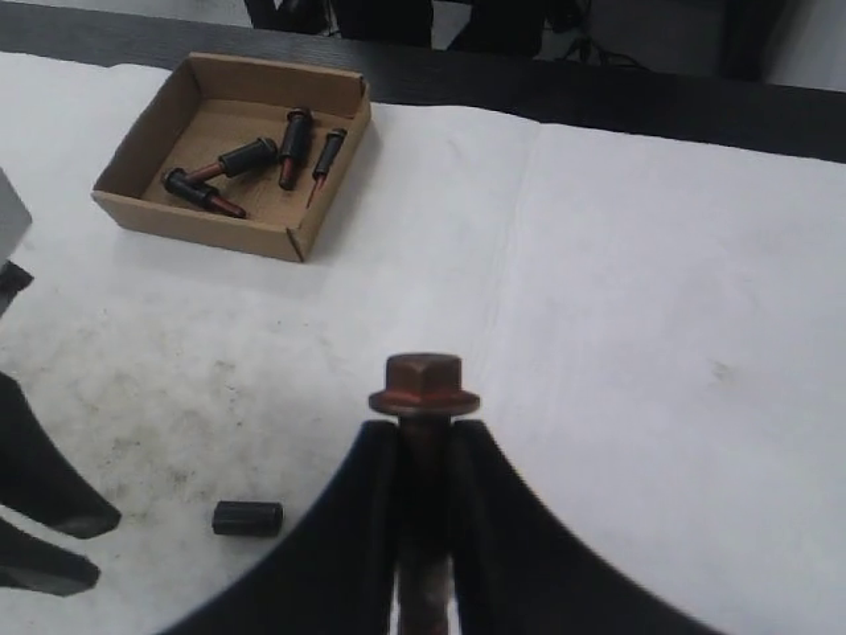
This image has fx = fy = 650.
> The open brown cardboard box — how wide is it in reality?
Approx. 0.167 meters.
> Find the depth of the white cloth-covered counter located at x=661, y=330.
Approx. 0.404 meters.
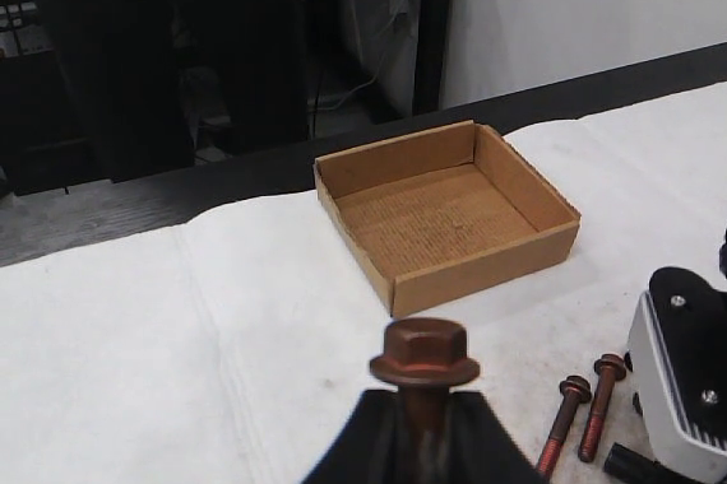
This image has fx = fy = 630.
> The cardboard box — how wide is it in reality?
Approx. 0.168 meters.
> Find the depth of the cardboard box.
Approx. 0.443 meters.
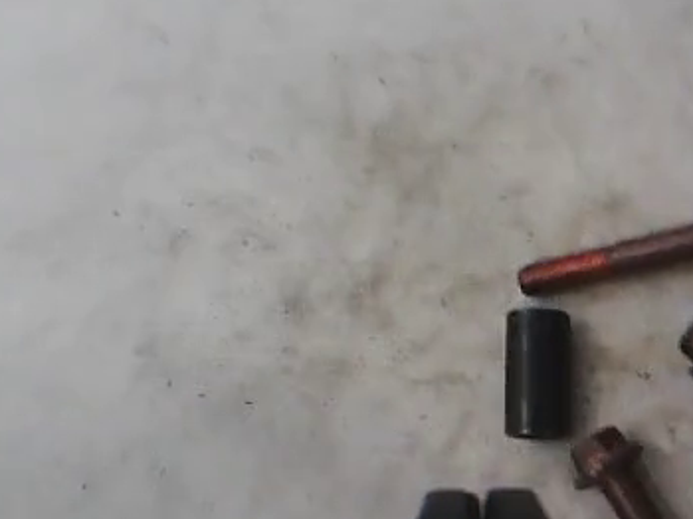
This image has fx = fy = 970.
> The short cylindrical sleeves — how wide is it in reality?
Approx. 0.018 meters.
> Find the depth of the loose metal bolts.
Approx. 0.255 meters.
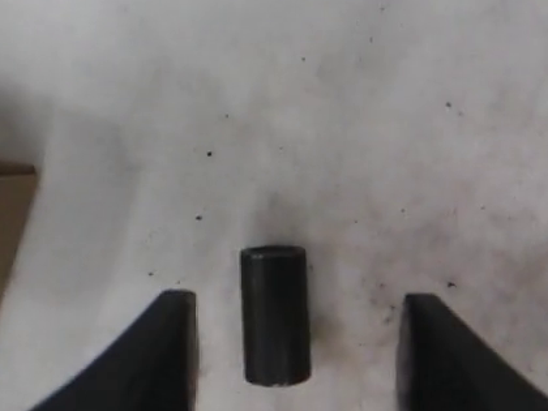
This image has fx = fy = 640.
> The black sleeve — how wide is it in reality?
Approx. 0.018 meters.
> Find the depth of the black sleeve.
Approx. 0.166 meters.
